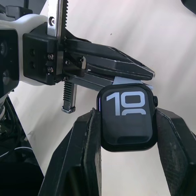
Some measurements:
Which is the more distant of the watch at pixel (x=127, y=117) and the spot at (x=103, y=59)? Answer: the spot at (x=103, y=59)
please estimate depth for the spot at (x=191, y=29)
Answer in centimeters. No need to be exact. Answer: roughly 19 centimeters
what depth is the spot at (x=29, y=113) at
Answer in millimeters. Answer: roughly 407 millimeters
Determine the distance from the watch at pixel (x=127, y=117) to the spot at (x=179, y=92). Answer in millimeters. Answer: roughly 110 millimeters
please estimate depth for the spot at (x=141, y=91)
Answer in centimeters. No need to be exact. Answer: roughly 10 centimeters
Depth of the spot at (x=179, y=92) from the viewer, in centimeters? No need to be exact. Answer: roughly 17 centimeters
